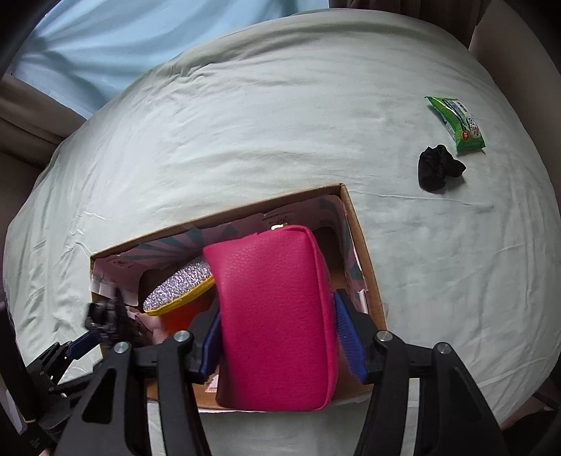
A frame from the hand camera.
Question: Can you tell how far point (283, 125) is from the camera? In cm, please. Roughly is fine. Reply in plain English.
Answer: The picture puts point (283, 125) at a depth of 27 centimetres.

Question: The pink pouch seen at (277, 316) and point (428, 325): which of them is farther from the lens? Reply in plain English.
Answer: Of the pair the pink pouch seen at (277, 316) and point (428, 325), the one farther out is point (428, 325).

Question: Say which is more distant from the camera: point (249, 390) or point (152, 213). Reply in plain English.
Answer: Of point (249, 390) and point (152, 213), the one sitting further away is point (152, 213).

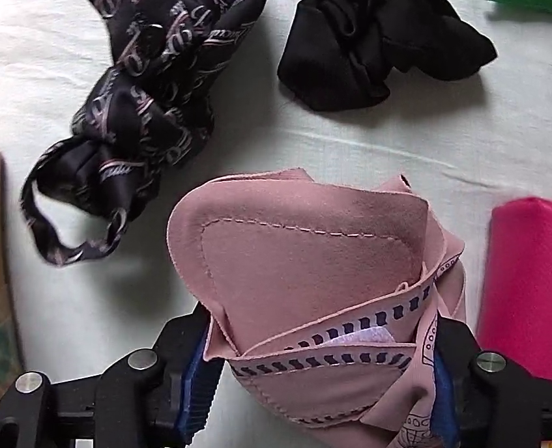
Question: Can you tell how far the dusty-pink cloth seen at (312, 280) is from the camera? In cm, please. Roughly is fine. Reply in plain English.
Answer: The picture puts the dusty-pink cloth seen at (312, 280) at a depth of 10 centimetres.

Question: The scrunchie seen at (377, 46) and the scarf seen at (152, 72): which of them is farther from the lens? Reply in plain English.
Answer: Of the pair the scrunchie seen at (377, 46) and the scarf seen at (152, 72), the one farther out is the scrunchie.

Question: Say which is more distant from the camera: point (458, 140) or point (526, 394). Reply in plain English.
Answer: Of point (458, 140) and point (526, 394), the one sitting further away is point (458, 140).

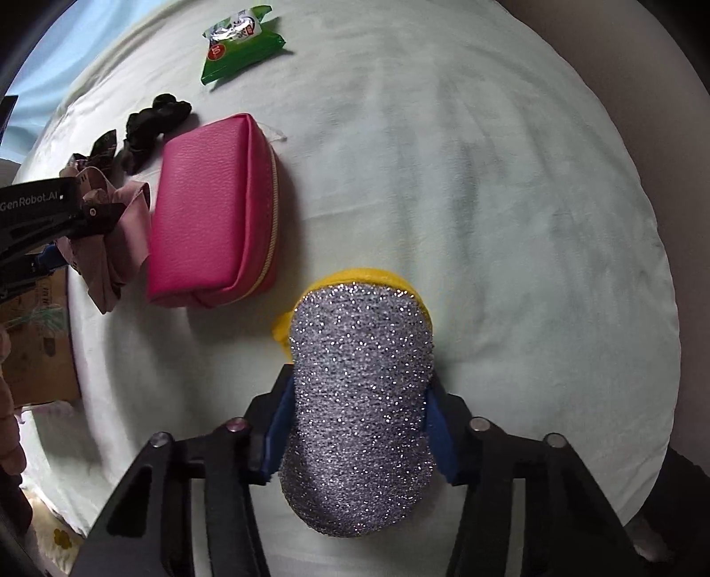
Question: Can you tell how far the round scrubber seen at (360, 400) is from the camera? In cm, please. Roughly is fine. Reply in plain English.
Answer: The picture puts the round scrubber seen at (360, 400) at a depth of 9 centimetres.

Question: The pouch seen at (213, 213) and point (472, 468): which of them is farther from the lens? Reply in plain English.
Answer: Of the pair the pouch seen at (213, 213) and point (472, 468), the one farther out is the pouch seen at (213, 213).

Question: Say which is more distant from the camera: the sheet seen at (488, 178) or point (369, 328). Reply in plain English.
Answer: Of the sheet seen at (488, 178) and point (369, 328), the one sitting further away is the sheet seen at (488, 178).

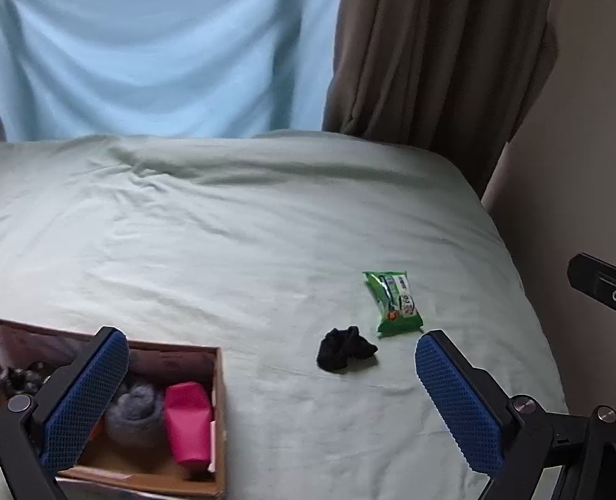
Question: Can you tell how far the dark patterned scrap seen at (19, 377) is from the camera? In cm, please. Roughly is fine. Reply in plain English.
Answer: The picture puts the dark patterned scrap seen at (19, 377) at a depth of 28 centimetres.

Question: Point (459, 166) and the pink pouch seen at (190, 420): which of them is farther from the lens? Reply in plain English.
Answer: Of the pair point (459, 166) and the pink pouch seen at (190, 420), the one farther out is point (459, 166).

Question: Say which is more distant from the camera: point (195, 470) or point (93, 209). Reply in plain English.
Answer: Of point (195, 470) and point (93, 209), the one sitting further away is point (93, 209).

